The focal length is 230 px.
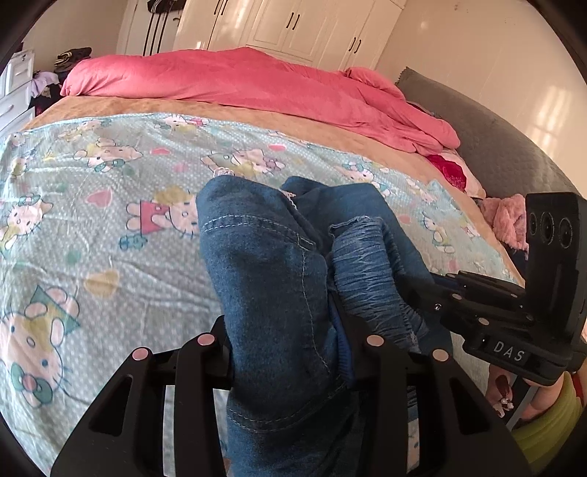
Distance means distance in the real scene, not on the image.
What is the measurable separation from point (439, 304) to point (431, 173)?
93.0 centimetres

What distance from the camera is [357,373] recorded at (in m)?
0.064

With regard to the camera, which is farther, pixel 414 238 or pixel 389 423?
pixel 414 238

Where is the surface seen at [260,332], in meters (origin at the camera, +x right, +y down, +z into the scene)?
(-0.012, 0.035, 0.081)

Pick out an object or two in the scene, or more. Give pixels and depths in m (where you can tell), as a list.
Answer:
- pink duvet (256,84): 0.528 m
- Hello Kitty sheet (91,219)
- grey headboard (495,132)

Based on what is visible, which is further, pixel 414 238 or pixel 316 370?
pixel 414 238

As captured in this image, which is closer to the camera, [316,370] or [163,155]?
[316,370]

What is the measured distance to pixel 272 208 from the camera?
0.429 feet

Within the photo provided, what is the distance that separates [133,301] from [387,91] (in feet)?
4.161

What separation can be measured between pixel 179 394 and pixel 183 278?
0.140 meters

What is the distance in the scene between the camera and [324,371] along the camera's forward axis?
81 millimetres

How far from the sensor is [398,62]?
1758 millimetres

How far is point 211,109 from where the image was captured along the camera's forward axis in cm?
45.7

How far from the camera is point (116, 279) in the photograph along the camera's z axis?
0.146 meters

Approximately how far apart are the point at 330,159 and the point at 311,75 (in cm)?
74.6

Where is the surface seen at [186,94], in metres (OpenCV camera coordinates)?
(-0.280, -0.394, 0.462)

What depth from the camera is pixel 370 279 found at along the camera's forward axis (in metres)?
0.122

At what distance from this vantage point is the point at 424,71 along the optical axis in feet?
4.889
